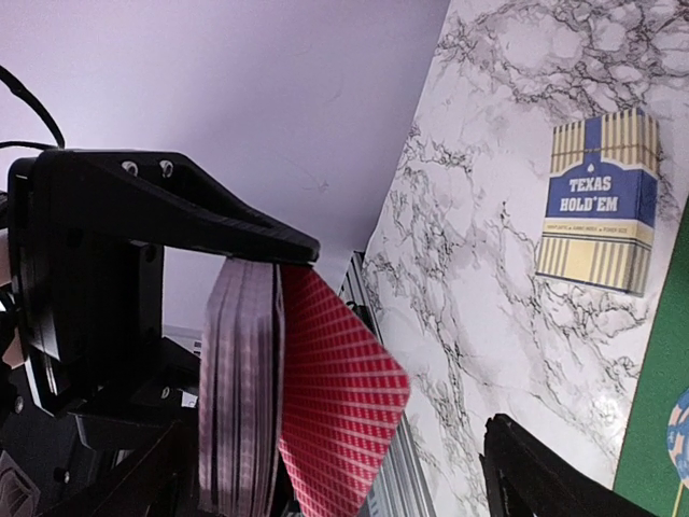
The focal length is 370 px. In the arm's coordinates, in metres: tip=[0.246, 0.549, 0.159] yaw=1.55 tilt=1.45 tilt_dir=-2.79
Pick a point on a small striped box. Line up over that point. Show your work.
Small striped box: pixel (596, 242)
Where the gripper would land: (339, 443)
Offset right in the image ≈ 0.034 m
Offset up in the image ≈ 0.080 m
Image right, in the arm's axes = (cos(yaw), sin(yaw)) = (cos(1.55), sin(1.55)) = (0.021, 1.000)
Image up, in the arm's axes = (-sin(yaw), cos(yaw)) = (-1.000, 0.021)
Move = offset right * image right + offset up * image up = 0.034 * (0.021, 1.000) + 0.080 * (-1.000, 0.021) = (-0.079, 0.036) m
New position = tip + move = (0.246, 0.549) + (-0.079, 0.036) = (0.167, 0.585) m
Distance to move = sqrt((-0.079)^2 + 0.036^2) = 0.087 m
Lined up before moving (within 0.02 m)? 0.087 >= 0.02, so no
